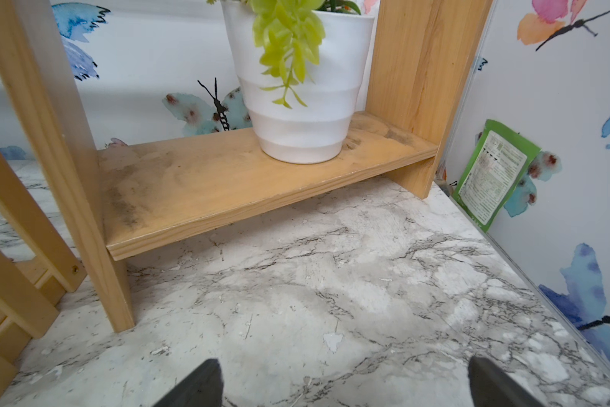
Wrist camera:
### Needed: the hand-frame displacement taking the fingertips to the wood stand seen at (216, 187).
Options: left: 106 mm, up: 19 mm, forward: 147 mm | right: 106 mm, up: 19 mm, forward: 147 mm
left: 106 mm, up: 19 mm, forward: 147 mm

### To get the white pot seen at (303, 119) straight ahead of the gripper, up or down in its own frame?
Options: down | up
up

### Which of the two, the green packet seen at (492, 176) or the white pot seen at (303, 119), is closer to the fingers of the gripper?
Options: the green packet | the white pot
the white pot

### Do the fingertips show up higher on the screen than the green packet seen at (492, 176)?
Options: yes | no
no

